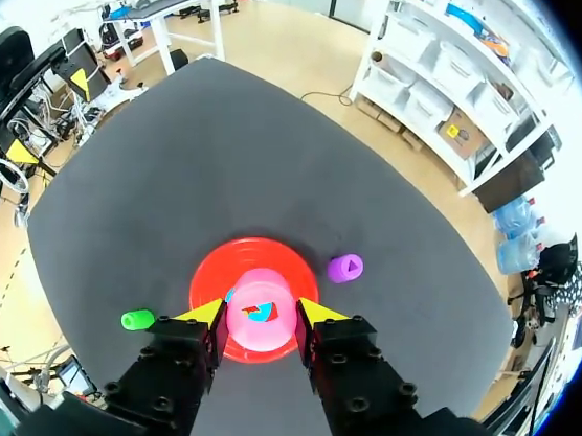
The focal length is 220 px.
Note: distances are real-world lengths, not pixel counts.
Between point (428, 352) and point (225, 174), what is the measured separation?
46.5 centimetres

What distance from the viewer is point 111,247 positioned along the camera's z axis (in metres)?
0.276

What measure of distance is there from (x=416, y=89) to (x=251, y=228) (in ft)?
4.533

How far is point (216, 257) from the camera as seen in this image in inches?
10.83

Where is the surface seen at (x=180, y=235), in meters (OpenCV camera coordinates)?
(-0.163, 0.026, 0.299)

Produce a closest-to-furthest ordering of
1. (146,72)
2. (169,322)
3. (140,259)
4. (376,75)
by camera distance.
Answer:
1. (169,322)
2. (140,259)
3. (376,75)
4. (146,72)

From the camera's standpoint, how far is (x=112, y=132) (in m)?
0.348

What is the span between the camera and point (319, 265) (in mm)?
308

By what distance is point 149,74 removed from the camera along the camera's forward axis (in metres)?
1.411

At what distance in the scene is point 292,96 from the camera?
415 millimetres

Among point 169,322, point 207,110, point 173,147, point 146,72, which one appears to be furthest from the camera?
point 146,72

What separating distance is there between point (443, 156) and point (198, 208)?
1479mm

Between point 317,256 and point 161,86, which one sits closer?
point 317,256

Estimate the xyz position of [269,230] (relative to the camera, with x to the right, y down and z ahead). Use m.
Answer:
(-0.031, 0.018, 0.317)

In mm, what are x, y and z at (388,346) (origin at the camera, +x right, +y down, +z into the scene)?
(156, 195, 276)

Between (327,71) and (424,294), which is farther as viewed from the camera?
(327,71)

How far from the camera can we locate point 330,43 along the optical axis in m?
1.774

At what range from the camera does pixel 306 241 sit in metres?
0.318

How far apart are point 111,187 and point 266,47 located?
2.066 metres

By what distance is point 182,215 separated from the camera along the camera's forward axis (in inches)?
12.17

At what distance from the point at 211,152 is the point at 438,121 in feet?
4.368

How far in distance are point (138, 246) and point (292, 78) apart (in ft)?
5.401
